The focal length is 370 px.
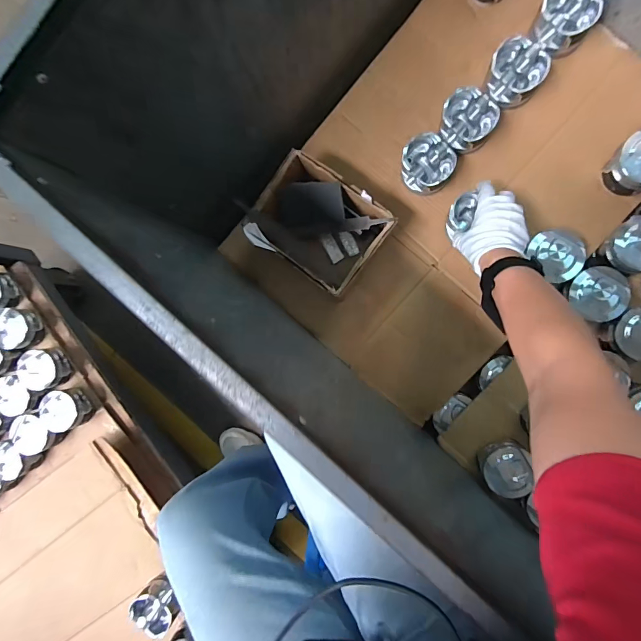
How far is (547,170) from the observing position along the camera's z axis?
62.3 cm

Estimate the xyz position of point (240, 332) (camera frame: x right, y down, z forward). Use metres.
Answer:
(-0.078, 0.012, 0.362)

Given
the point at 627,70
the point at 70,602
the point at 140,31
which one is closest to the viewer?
the point at 140,31

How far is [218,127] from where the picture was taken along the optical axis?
1.610 ft

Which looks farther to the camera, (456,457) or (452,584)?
(456,457)

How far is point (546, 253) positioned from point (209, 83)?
0.528 metres

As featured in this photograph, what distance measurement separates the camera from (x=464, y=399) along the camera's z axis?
25.56 inches

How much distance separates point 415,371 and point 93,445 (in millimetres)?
660

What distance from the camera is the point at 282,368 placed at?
1.165 feet

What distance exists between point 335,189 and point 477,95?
0.894 feet

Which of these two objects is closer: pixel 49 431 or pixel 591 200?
pixel 591 200

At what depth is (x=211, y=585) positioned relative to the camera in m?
0.464

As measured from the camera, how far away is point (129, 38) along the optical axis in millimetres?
346

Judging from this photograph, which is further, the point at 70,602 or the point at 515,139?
the point at 70,602

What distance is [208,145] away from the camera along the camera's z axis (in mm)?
492

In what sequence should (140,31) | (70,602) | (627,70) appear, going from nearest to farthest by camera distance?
(140,31), (627,70), (70,602)

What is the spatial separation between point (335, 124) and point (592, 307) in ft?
1.699

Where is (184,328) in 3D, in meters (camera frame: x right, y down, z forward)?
(-0.102, 0.007, 0.280)

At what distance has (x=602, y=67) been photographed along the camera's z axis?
60.2 cm

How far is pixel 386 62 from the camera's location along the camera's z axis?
2.162ft

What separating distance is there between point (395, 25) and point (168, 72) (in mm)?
459

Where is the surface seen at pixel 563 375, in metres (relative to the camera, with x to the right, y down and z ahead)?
(0.190, 0.043, 0.280)

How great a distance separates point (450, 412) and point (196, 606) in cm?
48.1
